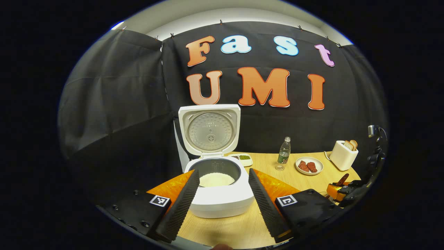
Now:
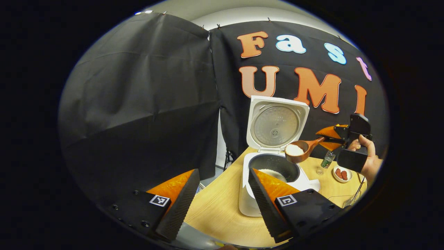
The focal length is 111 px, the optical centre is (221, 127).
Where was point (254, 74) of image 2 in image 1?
[200, 81]
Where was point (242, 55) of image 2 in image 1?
[188, 64]
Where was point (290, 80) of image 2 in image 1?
[234, 81]
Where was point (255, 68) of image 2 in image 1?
[200, 75]
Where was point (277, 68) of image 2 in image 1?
[220, 72]
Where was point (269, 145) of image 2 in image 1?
[210, 150]
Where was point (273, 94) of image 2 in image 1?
[219, 98]
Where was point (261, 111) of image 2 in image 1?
[190, 120]
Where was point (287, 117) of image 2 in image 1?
[218, 122]
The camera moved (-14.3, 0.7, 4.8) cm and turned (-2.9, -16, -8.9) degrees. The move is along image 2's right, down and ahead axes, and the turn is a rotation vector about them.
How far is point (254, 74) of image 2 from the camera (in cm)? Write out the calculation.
In image 1: (200, 81)
Lens distortion: too large to triangulate
Estimated depth ~ 78.6 cm
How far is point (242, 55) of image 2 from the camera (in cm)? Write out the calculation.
In image 1: (188, 64)
Lens distortion: too large to triangulate
Estimated depth ~ 78.8 cm
